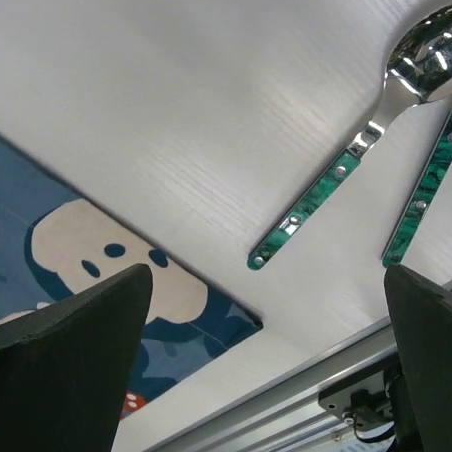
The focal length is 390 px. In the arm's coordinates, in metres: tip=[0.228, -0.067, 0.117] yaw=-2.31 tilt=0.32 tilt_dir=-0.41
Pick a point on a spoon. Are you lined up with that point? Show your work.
Spoon: pixel (442, 52)
Where the gripper would land: (288, 153)
Gap right in the picture ≈ 0.072 m
Gap up in the picture ≈ 0.065 m
Picture right, in the arm's axes = (cos(yaw), sin(yaw)) = (cos(-2.31), sin(-2.31)) = (-0.674, -0.739)
Picture up, in the arm's axes = (-sin(yaw), cos(yaw)) = (0.739, -0.674)
Move = gap right × picture right + gap up × picture up = 0.072 × (-0.674, -0.739) + 0.065 × (0.739, -0.674) = (0.000, -0.097) m
New position = tip + move = (0.228, -0.067) + (0.000, -0.097) = (0.228, -0.164) m
Distance to move = √(0.000² + (-0.097)²) = 0.097 m
Lined up (within 0.02 m)? 0.097 ≥ 0.02, so no
